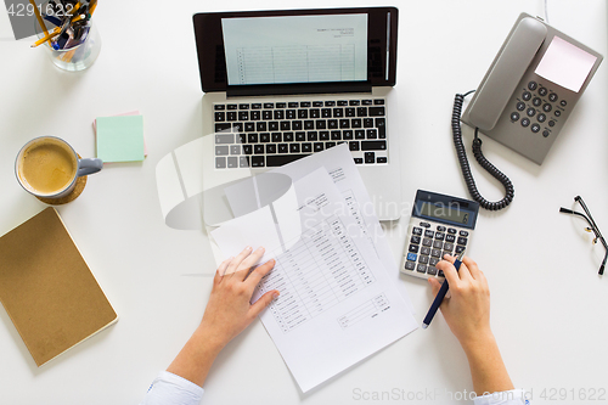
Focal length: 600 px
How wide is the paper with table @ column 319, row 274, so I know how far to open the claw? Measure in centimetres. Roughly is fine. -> Approximately 20 centimetres.
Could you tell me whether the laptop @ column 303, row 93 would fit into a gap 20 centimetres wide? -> Nope
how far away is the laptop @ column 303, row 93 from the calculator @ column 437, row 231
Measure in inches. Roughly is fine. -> Roughly 12 inches.
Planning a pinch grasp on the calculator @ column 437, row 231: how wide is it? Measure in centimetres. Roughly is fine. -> Maybe 9 centimetres.
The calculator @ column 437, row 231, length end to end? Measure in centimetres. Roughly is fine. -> About 14 centimetres.
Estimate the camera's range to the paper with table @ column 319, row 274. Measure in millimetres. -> I'd say 923 millimetres.
